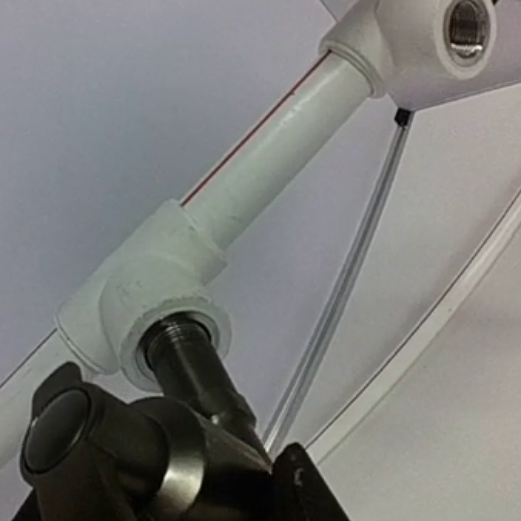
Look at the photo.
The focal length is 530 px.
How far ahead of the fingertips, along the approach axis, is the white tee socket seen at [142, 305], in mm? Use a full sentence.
Only counting the approach direction, the white tee socket seen at [142, 305] is forward of the fingertip plane by 70 mm.
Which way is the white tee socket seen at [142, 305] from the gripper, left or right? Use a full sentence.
With the gripper as reference, the white tee socket seen at [142, 305] sits to the left.
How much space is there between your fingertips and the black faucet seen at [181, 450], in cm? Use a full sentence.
The distance separating the black faucet seen at [181, 450] from the fingertips is 1.8 cm.
